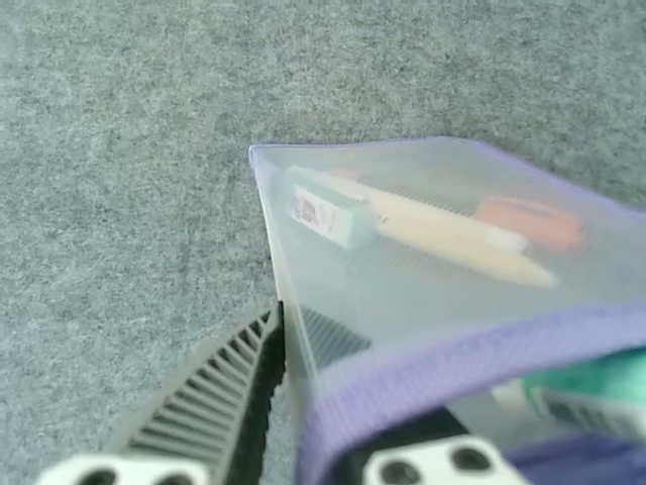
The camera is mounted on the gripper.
Operator: Quick one: depth of the grey table near (x=122, y=152)? Use cm.
Robot: 27.3 centimetres.
Operator: What's the distance from my viewpoint to the pale green block near (x=328, y=211)? Use cm.
Robot: 24.6 centimetres.
Operator: the depth at the point at (x=306, y=23)? Use cm.
Robot: 28.9 centimetres.
